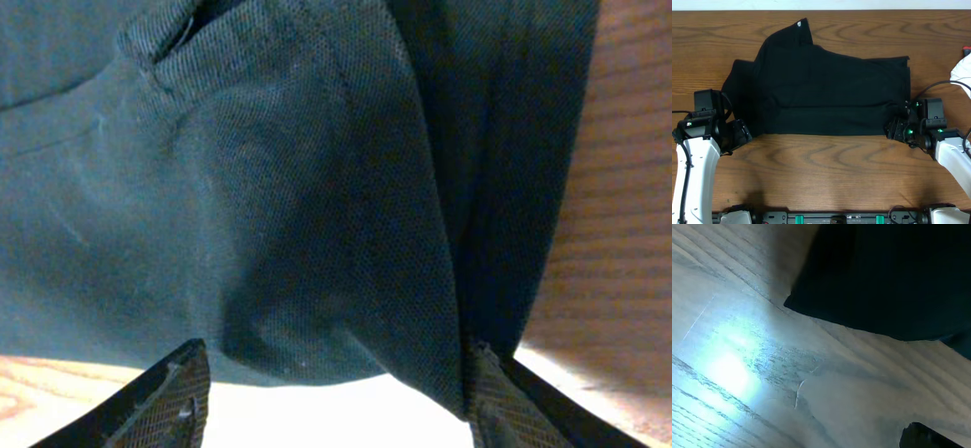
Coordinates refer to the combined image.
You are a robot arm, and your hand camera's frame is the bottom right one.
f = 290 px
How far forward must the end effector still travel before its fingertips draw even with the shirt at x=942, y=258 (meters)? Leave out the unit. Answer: 0.109
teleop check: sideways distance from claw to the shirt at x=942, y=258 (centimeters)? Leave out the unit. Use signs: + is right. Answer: +9.8
